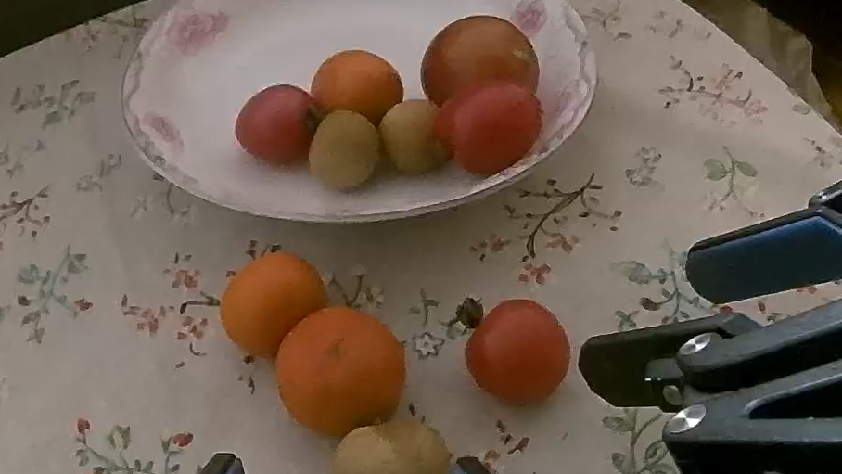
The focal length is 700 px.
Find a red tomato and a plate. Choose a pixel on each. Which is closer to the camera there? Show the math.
Red tomato: pixel (277, 119), depth ~ 23.8 cm
Plate: pixel (257, 26), depth ~ 29.9 cm
Compare the depths: 23.8 < 29.9
Closer to the camera: red tomato
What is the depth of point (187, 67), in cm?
27.8
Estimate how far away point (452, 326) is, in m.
0.218
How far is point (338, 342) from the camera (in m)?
0.185
